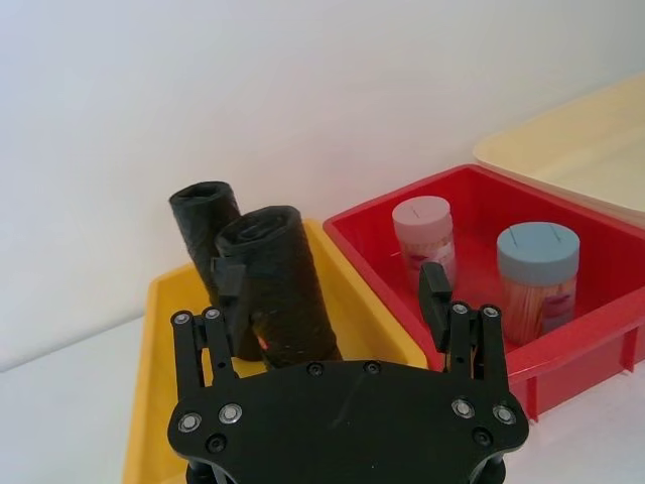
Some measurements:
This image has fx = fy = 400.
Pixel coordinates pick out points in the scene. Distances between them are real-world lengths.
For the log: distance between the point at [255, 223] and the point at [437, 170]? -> ~14.4 inches
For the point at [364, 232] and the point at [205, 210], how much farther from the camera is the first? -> ~5.0 inches
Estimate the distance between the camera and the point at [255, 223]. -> ~8.9 inches
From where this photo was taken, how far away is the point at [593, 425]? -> ~9.4 inches
